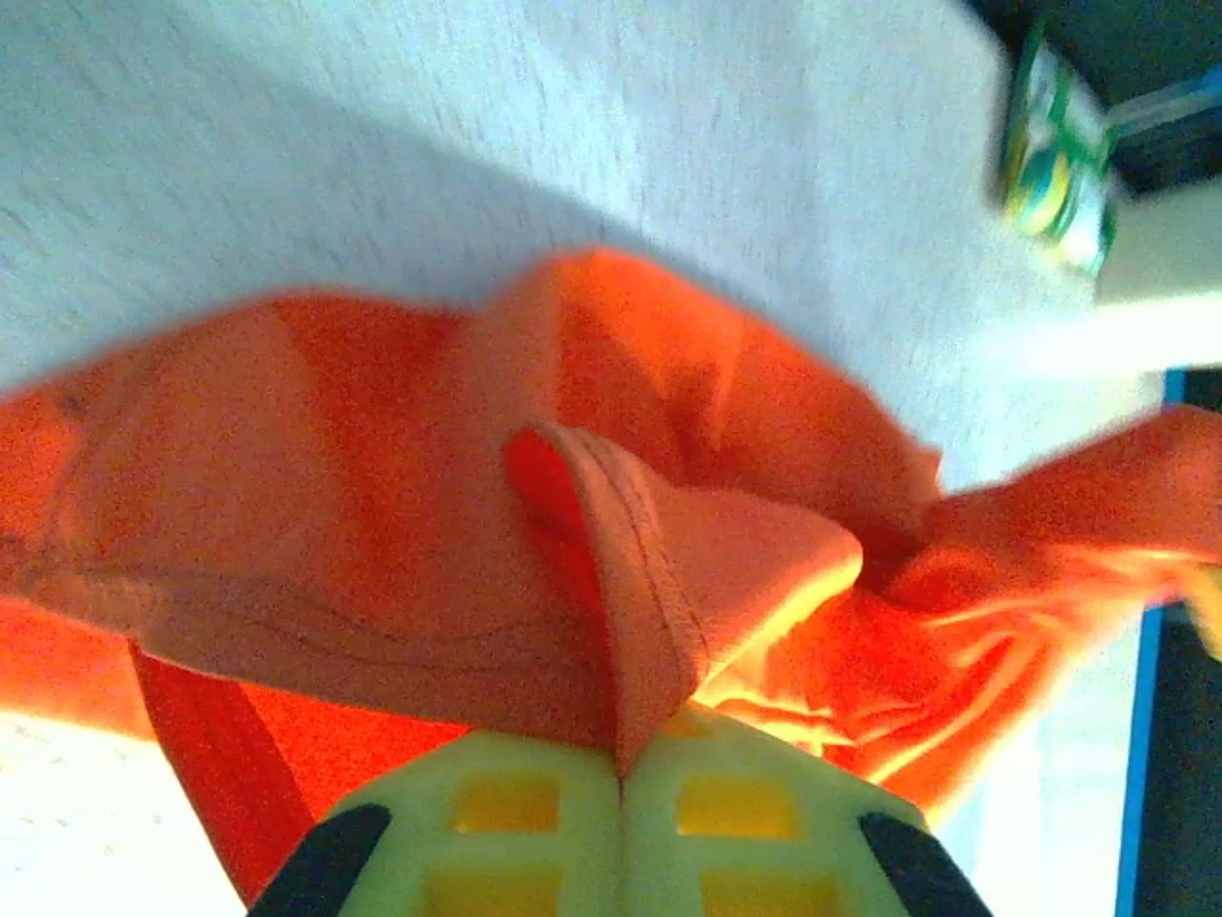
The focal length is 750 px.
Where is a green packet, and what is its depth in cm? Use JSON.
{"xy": [1058, 138], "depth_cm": 53.0}
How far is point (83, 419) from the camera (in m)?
0.215
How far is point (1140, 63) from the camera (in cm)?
54.6
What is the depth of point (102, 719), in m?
0.222
